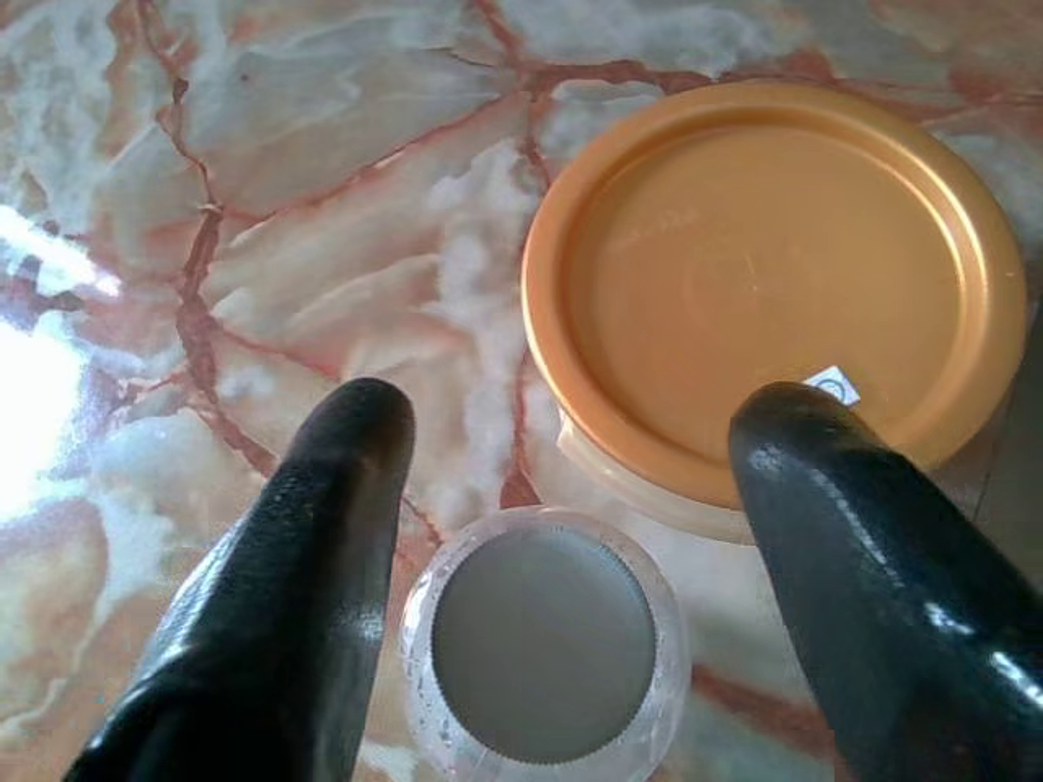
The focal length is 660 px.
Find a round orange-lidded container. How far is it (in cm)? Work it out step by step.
Position in the image: (784, 279)
Endpoints: (545, 378), (999, 206)
Size in the image = sqrt((999 - 545)^2 + (378 - 206)^2) = 485 px
Actual size: about 12.5 cm
Depth = focal length * actual size / size in the image = 660 * 12.5 / 485 = 17.0 cm
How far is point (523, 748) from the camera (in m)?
0.082
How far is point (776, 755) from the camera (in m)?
0.182
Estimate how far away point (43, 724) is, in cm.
21.9
